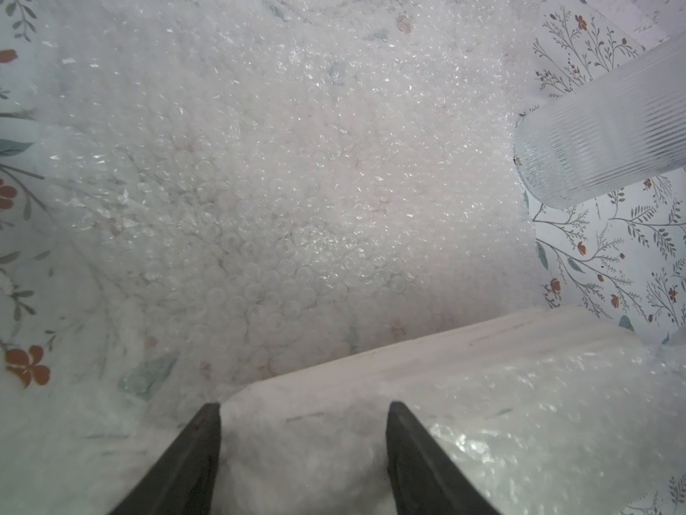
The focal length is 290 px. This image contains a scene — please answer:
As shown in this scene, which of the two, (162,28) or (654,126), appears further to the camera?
(654,126)

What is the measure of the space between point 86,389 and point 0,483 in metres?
0.041

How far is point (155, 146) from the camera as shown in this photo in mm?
142

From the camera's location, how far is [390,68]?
21.1 cm

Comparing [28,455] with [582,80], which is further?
[582,80]

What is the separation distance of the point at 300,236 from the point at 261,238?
0.023 m

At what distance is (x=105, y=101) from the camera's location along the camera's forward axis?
135 mm

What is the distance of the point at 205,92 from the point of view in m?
0.156

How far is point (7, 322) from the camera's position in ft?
0.358

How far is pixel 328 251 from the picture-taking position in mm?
172

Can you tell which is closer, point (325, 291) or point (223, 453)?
point (223, 453)

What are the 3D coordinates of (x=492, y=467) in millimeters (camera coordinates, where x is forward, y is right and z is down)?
(104, 50, 67)

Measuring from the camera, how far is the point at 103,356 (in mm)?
121

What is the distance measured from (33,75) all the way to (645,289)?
18.32 inches

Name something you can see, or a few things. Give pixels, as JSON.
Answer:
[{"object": "white ribbed ceramic vase", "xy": [476, 352]}]

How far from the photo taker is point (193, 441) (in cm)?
7.2

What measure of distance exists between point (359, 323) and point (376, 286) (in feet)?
0.078

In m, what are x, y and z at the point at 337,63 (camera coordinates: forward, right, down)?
(0.193, -0.005, -0.123)
